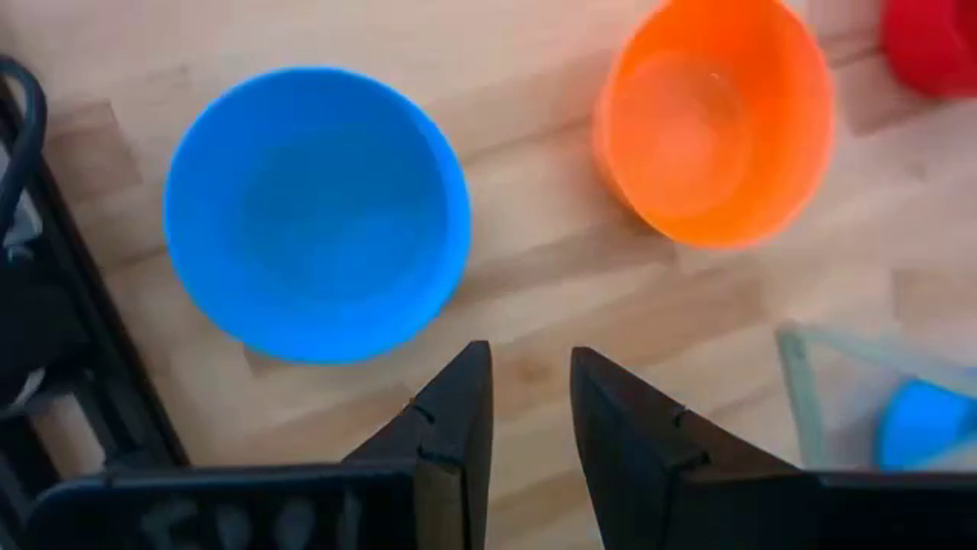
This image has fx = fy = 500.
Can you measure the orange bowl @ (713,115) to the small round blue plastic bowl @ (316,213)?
About 21.8 centimetres.
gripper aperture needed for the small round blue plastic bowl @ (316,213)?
Somewhere near 11.7 centimetres.
